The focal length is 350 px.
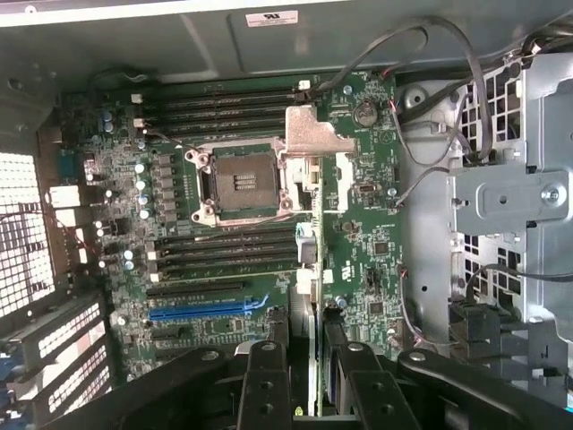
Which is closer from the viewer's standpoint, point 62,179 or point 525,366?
point 525,366

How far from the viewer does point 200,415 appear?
0.094 meters

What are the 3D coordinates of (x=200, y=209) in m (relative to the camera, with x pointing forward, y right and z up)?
(0.324, -0.078, 0.009)

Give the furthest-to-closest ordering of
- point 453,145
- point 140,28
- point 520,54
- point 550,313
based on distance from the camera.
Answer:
point 453,145, point 520,54, point 550,313, point 140,28

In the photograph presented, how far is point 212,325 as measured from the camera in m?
0.337

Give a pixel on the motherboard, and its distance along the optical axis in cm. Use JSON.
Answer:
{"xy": [359, 259], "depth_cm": 33.4}

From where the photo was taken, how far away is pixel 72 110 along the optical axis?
312mm

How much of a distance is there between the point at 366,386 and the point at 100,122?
0.322 meters

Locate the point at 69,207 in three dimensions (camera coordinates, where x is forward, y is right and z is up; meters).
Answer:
(0.297, -0.183, 0.010)

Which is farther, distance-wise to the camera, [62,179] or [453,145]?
[453,145]

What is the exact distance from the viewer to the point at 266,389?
0.081 metres

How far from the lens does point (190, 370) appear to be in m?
0.092

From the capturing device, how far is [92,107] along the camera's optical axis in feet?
1.023

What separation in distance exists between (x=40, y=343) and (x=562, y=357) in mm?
379

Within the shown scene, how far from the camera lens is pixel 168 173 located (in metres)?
0.314

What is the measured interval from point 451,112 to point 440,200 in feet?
0.280

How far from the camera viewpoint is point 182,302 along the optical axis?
33.3 centimetres

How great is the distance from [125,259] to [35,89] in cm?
15.6
